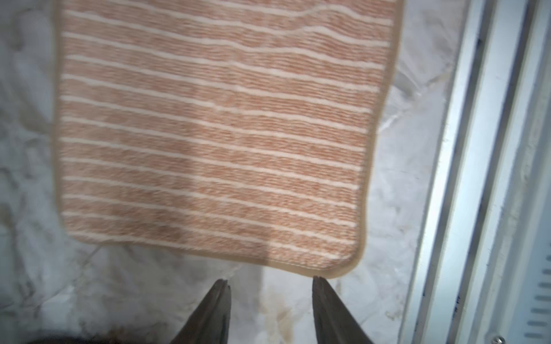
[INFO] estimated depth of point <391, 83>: 14 cm
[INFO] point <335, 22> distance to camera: 14 cm
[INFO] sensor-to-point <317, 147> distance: 15 cm
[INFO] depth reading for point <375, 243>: 16 cm
